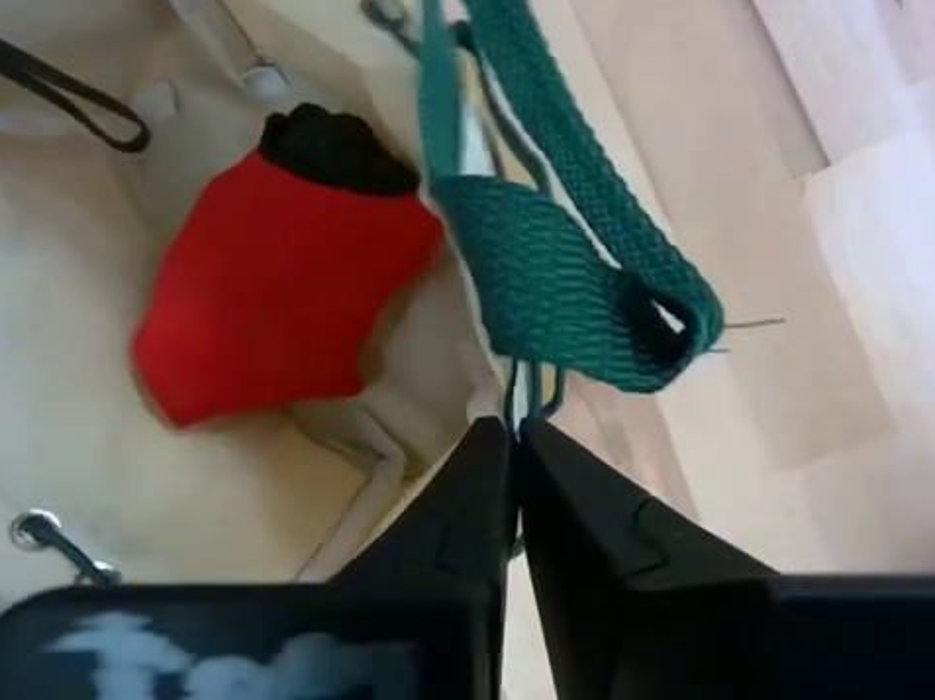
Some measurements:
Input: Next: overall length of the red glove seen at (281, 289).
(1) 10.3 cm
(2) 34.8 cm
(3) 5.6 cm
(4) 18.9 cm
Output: (1) 10.3 cm
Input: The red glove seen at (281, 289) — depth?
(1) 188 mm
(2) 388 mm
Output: (1) 188 mm
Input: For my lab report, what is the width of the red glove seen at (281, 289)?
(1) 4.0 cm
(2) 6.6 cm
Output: (2) 6.6 cm
